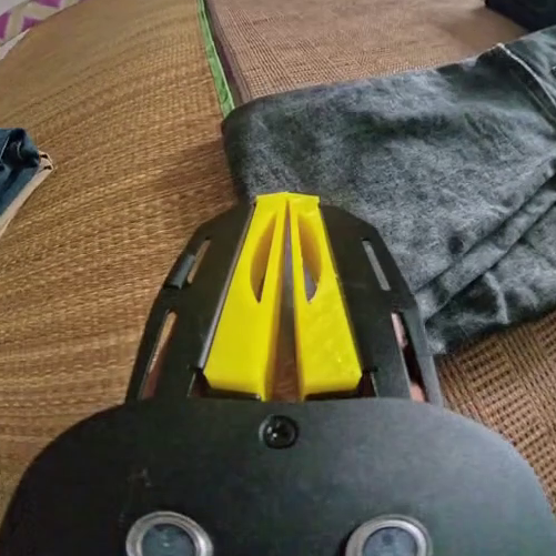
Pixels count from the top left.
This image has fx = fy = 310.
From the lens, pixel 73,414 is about 28.3 centimetres away.
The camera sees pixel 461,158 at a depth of 32.2 centimetres.
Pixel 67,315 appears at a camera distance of 33.2 centimetres.
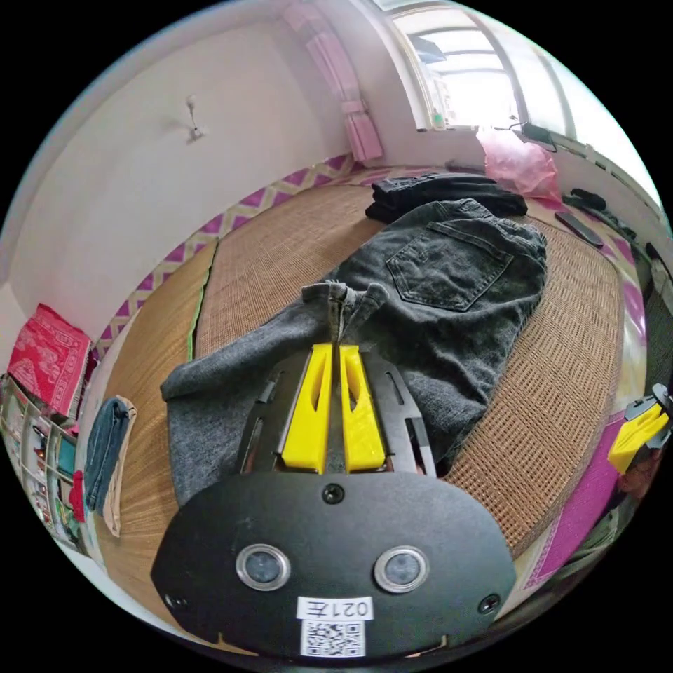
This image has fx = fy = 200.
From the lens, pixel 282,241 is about 90.7 centimetres away.
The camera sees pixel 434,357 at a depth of 28.4 centimetres.
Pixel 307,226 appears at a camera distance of 94.3 centimetres.
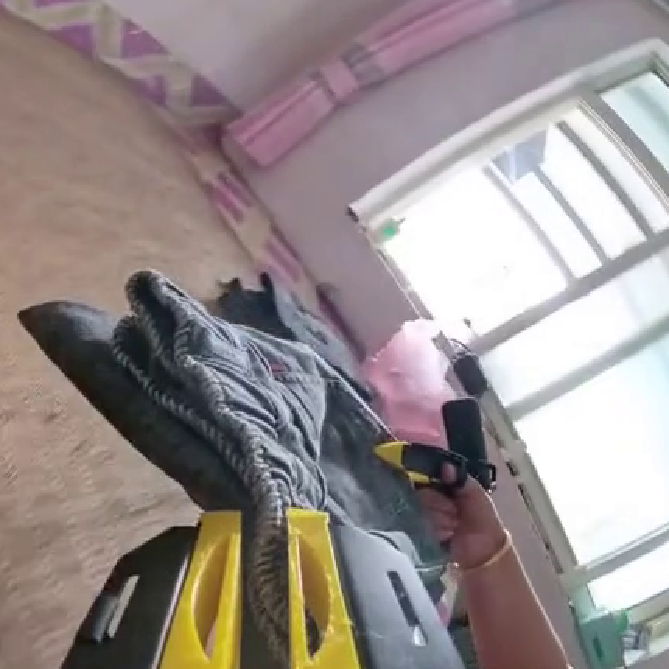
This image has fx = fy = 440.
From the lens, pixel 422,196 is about 262.5 centimetres away.
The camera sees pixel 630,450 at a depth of 209.0 centimetres.
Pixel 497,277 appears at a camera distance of 245.7 centimetres.
